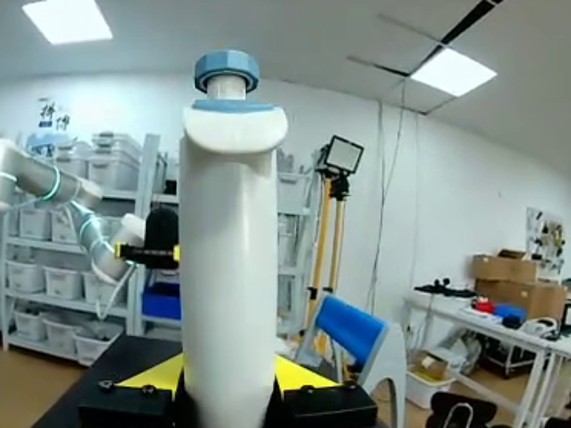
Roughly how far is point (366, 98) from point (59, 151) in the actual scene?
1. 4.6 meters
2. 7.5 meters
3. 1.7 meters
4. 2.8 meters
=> 4.
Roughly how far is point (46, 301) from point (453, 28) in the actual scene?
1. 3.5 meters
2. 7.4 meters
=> 1.
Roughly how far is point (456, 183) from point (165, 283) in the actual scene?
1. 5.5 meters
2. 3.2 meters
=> 2.
